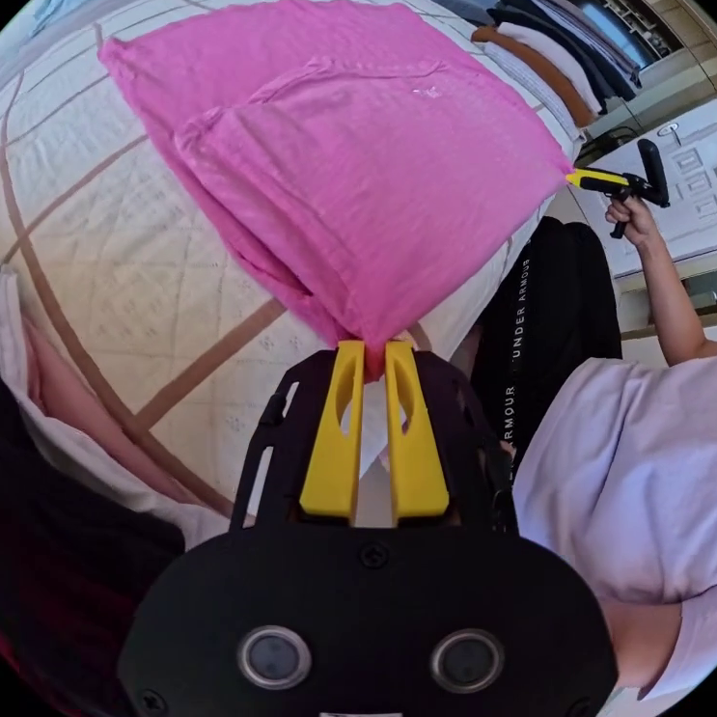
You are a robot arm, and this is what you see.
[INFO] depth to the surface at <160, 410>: 0.139 m.
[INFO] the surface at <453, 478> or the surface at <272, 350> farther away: The surface at <272, 350>.
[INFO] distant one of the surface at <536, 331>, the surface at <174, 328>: The surface at <536, 331>.
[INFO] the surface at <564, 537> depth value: 0.224 m.
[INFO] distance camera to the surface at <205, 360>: 0.151 m.
